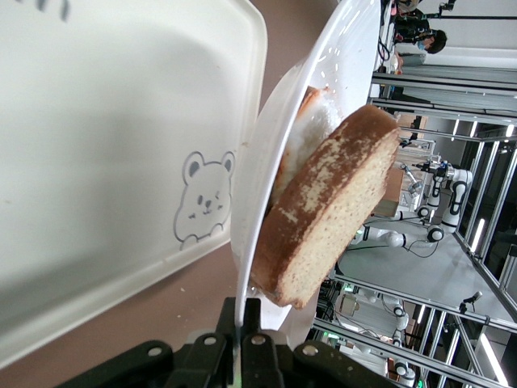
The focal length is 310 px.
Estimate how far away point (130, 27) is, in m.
0.207
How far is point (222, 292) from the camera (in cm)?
43.8
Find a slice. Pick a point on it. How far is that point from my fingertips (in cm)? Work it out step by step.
Where the fingertips would meet: pixel (241, 316), depth ≈ 16.4 cm
Slice: pixel (317, 217), depth ≈ 11.9 cm
Ahead = object depth - fingertip depth = 11.9 - 16.4 = -4.5 cm
Right of the fingertips ≈ 3.2 cm
Down from the fingertips ≈ -5.5 cm
Total distance = sqrt(ahead^2 + right^2 + down^2) = sqrt((-4.5)^2 + 3.2^2 + (-5.5)^2) = 7.8 cm
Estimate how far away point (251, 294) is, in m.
0.159
